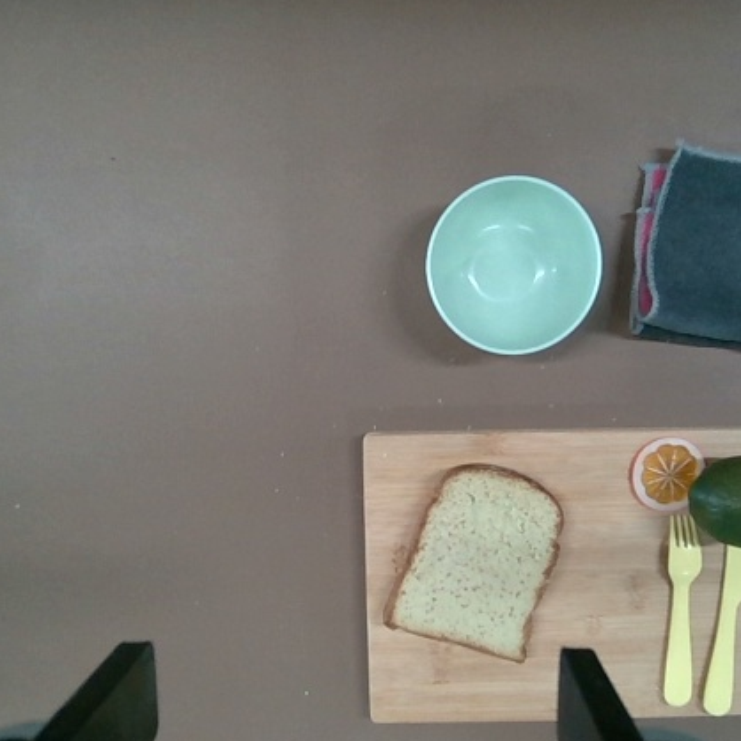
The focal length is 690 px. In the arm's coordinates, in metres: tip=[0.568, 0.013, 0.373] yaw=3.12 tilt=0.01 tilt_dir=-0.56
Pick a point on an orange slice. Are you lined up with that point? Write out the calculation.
Orange slice: pixel (665, 468)
Where the gripper would land: (393, 439)
Error right in the image: about 0.208 m
Error up in the image: about -0.026 m
Image right, in the arm's axes = (cos(yaw), sin(yaw)) = (cos(3.12), sin(3.12)) = (-1.000, 0.022)
Image up, in the arm's axes = (-sin(yaw), cos(yaw)) = (-0.022, -1.000)
Move = error right * image right + error up * image up = 0.208 * (-1.000, 0.022) + (-0.026) * (-0.022, -1.000) = (-0.207, 0.031) m
Goal = tip + move = (0.568, 0.013) + (-0.207, 0.031) = (0.361, 0.044) m
Distance to move = sqrt((-0.207)^2 + 0.031^2) = 0.209 m
Lined up (within 0.02 m)? 0.209 >= 0.02, so no
